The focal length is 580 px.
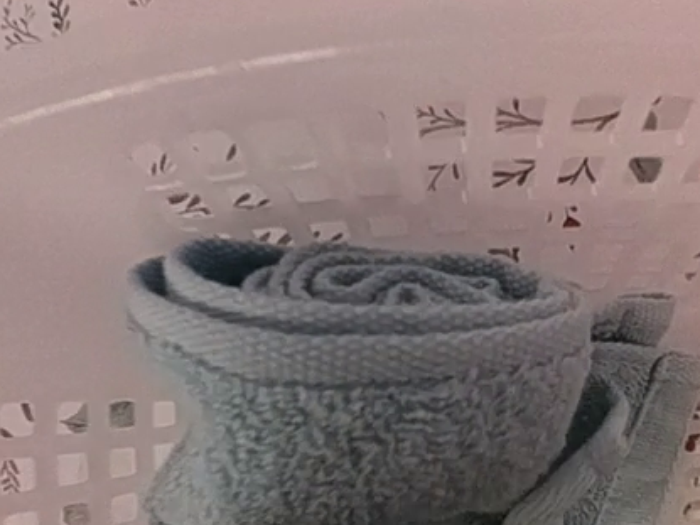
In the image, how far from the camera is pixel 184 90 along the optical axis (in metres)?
0.067

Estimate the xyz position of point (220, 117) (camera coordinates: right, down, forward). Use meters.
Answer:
(-0.017, -0.019, 0.071)

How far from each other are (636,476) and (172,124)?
127mm

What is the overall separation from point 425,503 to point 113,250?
0.066 meters

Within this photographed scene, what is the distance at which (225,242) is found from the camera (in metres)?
0.096

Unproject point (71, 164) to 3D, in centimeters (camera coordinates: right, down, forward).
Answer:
(-4.1, -1.5, 7.7)

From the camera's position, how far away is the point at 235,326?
7.4 cm

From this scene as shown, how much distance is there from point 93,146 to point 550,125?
6.2cm

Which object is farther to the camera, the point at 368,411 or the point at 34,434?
the point at 34,434

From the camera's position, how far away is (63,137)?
7.2 centimetres

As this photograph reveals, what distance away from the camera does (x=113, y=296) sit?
10.2 cm

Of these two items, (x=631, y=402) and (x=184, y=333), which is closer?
(x=184, y=333)

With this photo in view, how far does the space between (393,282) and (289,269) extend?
0.017m

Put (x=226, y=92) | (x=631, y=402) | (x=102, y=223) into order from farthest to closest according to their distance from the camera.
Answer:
(x=631, y=402), (x=102, y=223), (x=226, y=92)

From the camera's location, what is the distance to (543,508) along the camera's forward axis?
0.306 feet

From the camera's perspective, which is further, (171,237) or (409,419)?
(171,237)

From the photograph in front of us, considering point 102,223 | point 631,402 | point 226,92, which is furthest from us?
point 631,402

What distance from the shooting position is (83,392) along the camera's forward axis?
0.106 metres

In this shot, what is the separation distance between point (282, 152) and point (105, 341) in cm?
5.8

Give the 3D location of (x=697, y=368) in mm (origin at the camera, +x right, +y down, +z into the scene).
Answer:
(86, 26, 123)

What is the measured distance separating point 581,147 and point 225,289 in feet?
0.175

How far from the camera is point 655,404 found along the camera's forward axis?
12.2 cm

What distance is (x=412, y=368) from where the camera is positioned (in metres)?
0.073
